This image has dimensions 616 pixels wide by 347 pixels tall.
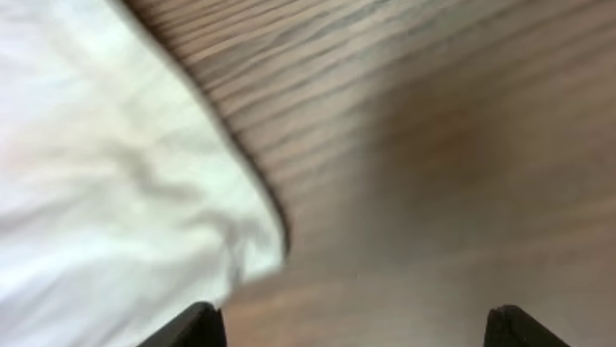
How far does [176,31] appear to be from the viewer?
0.786ft

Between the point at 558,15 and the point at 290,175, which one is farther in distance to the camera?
the point at 290,175

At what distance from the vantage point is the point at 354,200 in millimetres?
242

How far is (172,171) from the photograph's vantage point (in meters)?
0.26

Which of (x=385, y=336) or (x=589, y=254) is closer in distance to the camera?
(x=589, y=254)

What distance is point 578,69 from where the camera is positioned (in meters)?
0.21

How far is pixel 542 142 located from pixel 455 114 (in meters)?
0.04

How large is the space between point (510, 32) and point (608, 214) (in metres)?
0.09

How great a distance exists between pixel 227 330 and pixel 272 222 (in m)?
0.06

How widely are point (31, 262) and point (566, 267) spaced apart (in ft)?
0.87

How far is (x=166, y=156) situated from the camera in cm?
25.6

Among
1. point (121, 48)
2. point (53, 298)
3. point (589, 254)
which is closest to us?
point (589, 254)

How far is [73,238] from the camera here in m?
0.28

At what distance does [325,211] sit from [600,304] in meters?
0.13

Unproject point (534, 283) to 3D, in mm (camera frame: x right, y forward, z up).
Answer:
(105, 235, -51)

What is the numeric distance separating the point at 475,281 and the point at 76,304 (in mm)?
203

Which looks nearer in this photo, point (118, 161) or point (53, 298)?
point (118, 161)

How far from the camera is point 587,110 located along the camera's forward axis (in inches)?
8.35

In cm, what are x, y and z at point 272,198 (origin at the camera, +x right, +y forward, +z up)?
(-1.6, 25.1, -1.1)

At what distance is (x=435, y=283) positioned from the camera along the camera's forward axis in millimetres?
244

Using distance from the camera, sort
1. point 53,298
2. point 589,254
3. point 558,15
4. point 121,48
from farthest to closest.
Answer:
point 53,298 > point 121,48 > point 589,254 > point 558,15

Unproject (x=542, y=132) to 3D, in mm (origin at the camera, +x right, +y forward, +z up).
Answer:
(102, 218, 18)

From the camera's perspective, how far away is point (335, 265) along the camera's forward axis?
252 millimetres
